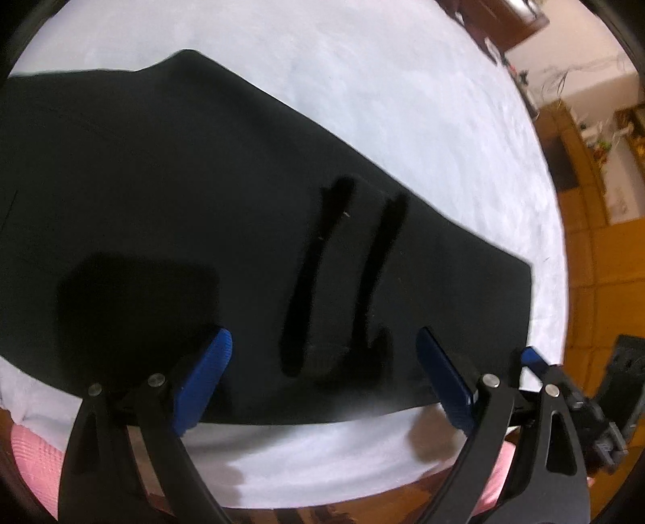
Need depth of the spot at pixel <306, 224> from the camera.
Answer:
0.133 metres
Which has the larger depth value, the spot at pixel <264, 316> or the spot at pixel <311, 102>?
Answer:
the spot at pixel <311, 102>
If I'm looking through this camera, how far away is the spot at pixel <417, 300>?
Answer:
0.150 metres
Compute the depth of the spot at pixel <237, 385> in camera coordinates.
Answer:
0.106 metres
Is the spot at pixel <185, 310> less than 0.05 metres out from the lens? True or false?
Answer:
false
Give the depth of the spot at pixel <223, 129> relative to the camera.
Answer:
0.125 metres
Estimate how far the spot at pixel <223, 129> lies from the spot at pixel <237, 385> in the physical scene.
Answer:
0.143 metres
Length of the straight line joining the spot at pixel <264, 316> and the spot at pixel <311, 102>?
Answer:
0.161 metres
